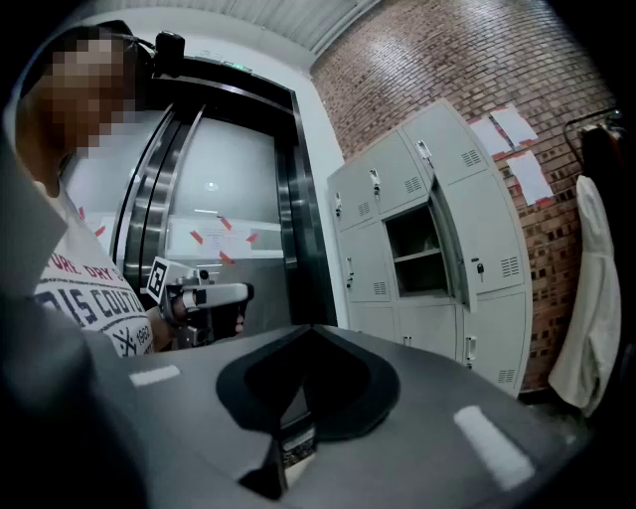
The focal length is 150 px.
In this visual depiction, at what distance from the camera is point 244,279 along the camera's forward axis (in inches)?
30.71

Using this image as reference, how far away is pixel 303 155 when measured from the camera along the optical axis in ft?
3.327

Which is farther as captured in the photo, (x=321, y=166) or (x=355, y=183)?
(x=321, y=166)

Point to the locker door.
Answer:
(449,249)

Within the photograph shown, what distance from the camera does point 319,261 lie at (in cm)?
85.0

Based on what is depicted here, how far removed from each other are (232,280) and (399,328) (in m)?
0.901

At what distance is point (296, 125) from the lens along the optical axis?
1.085 m

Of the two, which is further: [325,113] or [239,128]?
[325,113]

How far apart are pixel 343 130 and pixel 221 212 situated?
1.590 meters

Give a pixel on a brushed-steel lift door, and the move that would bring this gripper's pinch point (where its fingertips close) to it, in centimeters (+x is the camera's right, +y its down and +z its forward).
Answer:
(235, 188), offset (-54.2, -46.8, 76.3)

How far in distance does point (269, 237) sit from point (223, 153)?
0.726 m

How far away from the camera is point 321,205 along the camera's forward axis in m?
1.011

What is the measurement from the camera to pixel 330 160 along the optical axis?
49.73 inches

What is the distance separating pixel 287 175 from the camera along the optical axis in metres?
1.134

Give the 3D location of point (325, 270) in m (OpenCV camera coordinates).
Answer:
(0.039, 0.112, 0.860)

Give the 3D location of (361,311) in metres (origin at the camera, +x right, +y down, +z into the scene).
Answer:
(0.248, 0.350, 0.822)

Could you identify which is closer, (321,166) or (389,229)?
(389,229)

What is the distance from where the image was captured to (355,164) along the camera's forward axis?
0.862 meters

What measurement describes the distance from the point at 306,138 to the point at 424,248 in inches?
50.17
